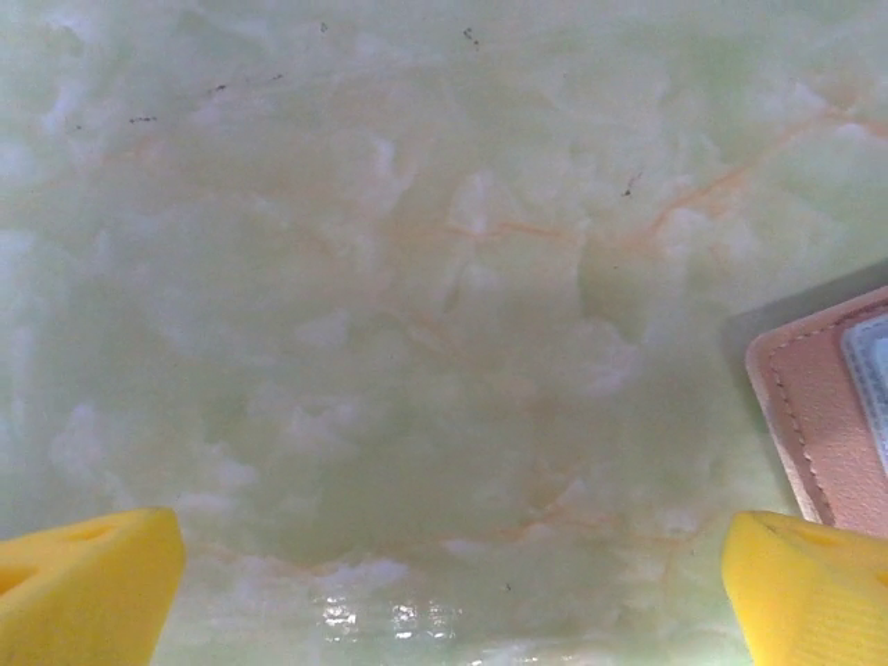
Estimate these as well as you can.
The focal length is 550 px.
(1) How far do I need to slide sideways to line up with the small tan card holder at column 819, row 371? Answer in millimetres.
Solution: 70 mm to the right
(2) I'd like to know the vertical offset, gripper frame, from my fingers' line to the small tan card holder at column 819, row 371. Answer in millimetres.
Solution: 16 mm up
(3) How far should I advance the hand so its fingertips are level with the small tan card holder at column 819, row 371? Answer in millimetres.
Solution: about 19 mm
